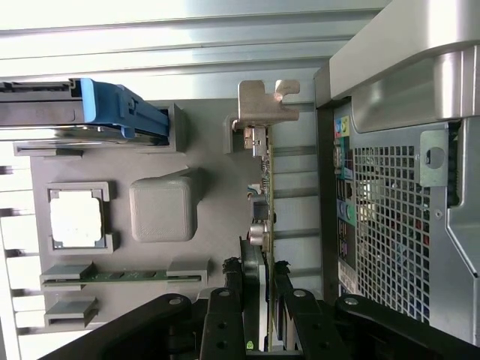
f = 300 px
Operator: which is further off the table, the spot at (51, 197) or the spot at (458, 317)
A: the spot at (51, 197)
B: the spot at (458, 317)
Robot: B: the spot at (458, 317)
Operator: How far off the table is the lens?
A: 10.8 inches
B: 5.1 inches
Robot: A: 10.8 inches
